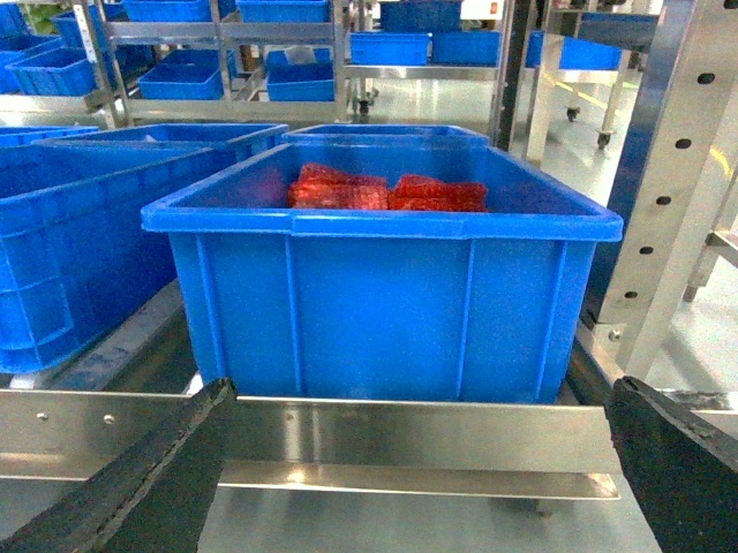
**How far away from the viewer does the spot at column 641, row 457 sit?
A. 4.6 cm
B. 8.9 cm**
B

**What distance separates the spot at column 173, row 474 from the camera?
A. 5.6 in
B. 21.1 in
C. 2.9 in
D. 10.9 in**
C

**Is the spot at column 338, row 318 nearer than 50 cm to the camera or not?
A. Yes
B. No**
A

